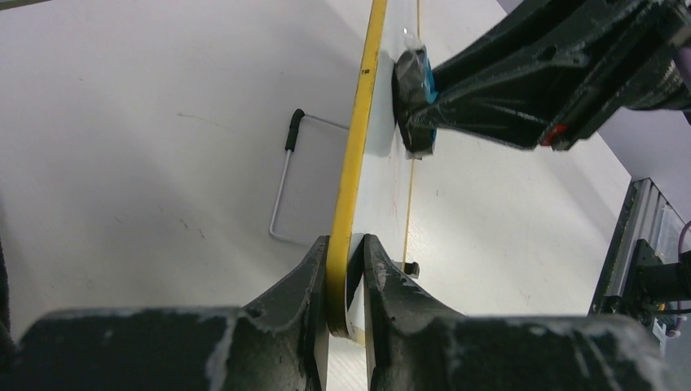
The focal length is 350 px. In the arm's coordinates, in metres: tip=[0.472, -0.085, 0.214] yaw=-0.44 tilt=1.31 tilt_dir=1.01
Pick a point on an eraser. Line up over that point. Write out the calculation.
Eraser: at (413, 102)
Going straight down, the gripper lands at: (346, 240)
Error right in the image ≈ 0.043 m
Error up in the image ≈ 0.087 m
Image right, in the arm's axes = (cos(yaw), sin(yaw)) = (cos(-0.44), sin(-0.44)) = (0.905, -0.426)
Image up, in the arm's axes = (-sin(yaw), cos(yaw)) = (0.426, 0.905)
Move = error right * image right + error up * image up = 0.043 * (0.905, -0.426) + 0.087 * (0.426, 0.905) = (0.076, 0.060) m
Goal = tip + move = (0.472, -0.085) + (0.076, 0.060) = (0.548, -0.025) m
Distance to move = sqrt(0.076^2 + 0.060^2) = 0.097 m
Lined up to begin with (within 0.02 m)? 0.097 >= 0.02, so no
